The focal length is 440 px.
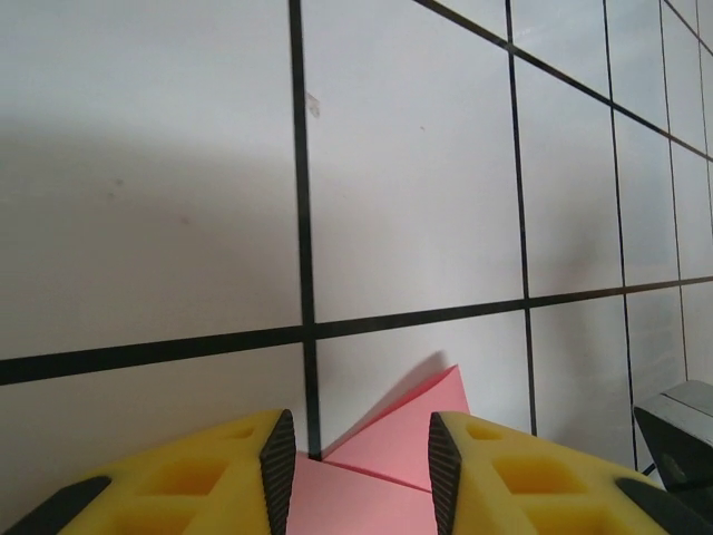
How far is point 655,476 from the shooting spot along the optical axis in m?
0.246

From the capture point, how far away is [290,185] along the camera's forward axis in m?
0.105

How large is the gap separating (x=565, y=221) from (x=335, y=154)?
12.7 cm

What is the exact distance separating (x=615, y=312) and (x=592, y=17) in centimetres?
15.2

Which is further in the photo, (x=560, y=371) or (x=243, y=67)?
(x=560, y=371)

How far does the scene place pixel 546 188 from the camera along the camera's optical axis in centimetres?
18.4

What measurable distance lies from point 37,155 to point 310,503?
0.091 metres

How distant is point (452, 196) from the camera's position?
144mm

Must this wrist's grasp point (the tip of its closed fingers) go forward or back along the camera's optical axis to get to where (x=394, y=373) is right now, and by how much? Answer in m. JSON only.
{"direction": "forward", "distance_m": 0.029}

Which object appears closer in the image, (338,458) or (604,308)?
(338,458)

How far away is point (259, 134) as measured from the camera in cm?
10.0

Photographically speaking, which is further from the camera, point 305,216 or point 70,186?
point 305,216

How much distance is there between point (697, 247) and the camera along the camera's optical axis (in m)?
0.330

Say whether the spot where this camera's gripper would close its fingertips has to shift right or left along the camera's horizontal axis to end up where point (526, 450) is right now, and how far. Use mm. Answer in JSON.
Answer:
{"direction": "right", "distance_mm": 27}

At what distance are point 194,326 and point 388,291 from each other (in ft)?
0.178

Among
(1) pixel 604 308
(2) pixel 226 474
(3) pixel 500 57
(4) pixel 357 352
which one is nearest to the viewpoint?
(2) pixel 226 474

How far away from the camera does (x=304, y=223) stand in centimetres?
10.7

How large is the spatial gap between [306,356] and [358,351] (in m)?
0.016

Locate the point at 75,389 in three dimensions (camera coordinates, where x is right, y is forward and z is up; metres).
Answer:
(-0.048, 0.075, -0.020)

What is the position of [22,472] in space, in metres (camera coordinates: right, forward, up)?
(-0.053, 0.070, -0.032)

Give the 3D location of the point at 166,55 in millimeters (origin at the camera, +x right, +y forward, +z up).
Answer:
(-38, 88, 43)

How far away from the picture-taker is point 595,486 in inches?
2.42

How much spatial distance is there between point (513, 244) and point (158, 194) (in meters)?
0.126

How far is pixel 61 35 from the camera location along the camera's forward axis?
77 mm

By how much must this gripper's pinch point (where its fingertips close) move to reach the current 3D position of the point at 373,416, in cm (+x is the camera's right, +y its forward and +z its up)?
(0.4, 2.3, -0.5)

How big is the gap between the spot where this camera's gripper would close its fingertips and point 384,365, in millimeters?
29

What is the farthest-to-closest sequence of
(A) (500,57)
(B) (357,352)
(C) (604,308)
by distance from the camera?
(C) (604,308), (A) (500,57), (B) (357,352)
